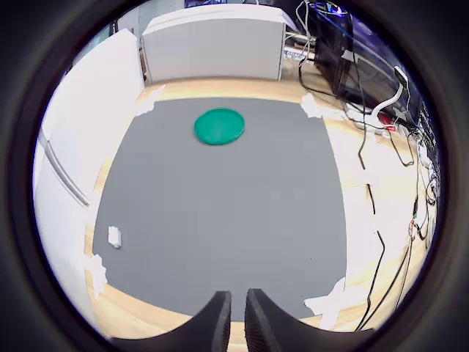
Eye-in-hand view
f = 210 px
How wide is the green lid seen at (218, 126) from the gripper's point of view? 87 millimeters
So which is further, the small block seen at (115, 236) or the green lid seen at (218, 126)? The green lid
